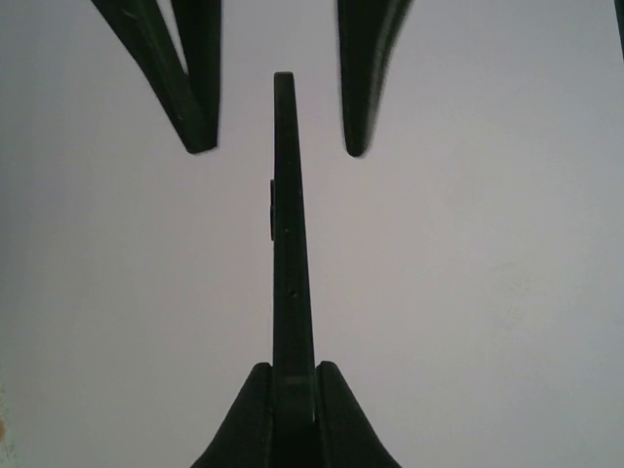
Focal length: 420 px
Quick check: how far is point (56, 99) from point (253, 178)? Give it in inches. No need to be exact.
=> 11 in
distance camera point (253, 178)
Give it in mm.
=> 568 mm
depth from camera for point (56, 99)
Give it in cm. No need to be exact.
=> 53 cm
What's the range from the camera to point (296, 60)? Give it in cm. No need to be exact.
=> 58 cm
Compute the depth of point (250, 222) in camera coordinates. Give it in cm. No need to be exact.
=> 57 cm
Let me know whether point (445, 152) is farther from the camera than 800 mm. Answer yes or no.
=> no
